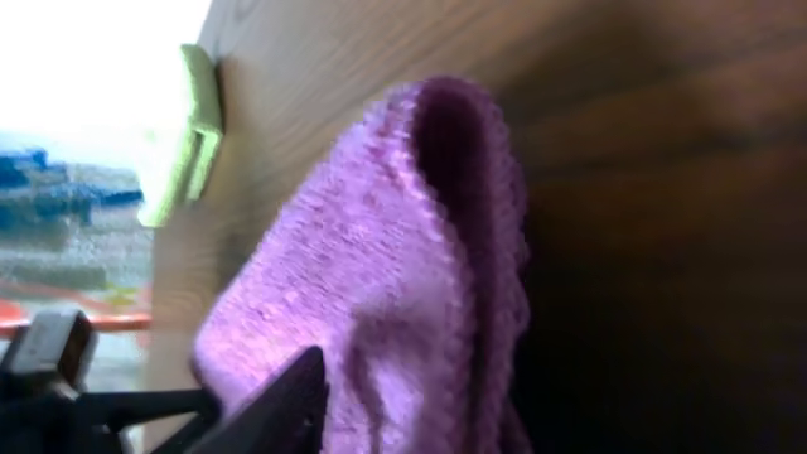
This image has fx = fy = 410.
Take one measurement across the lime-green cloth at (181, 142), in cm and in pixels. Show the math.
Actual size ≈ 17.7 cm
Edge pixels: (154, 226), (210, 58)
Size in pixels = √((210 − 154)² + (226 − 58)²) = 177 px
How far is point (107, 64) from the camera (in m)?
0.632
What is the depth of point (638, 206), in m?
0.073
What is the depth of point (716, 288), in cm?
6.3
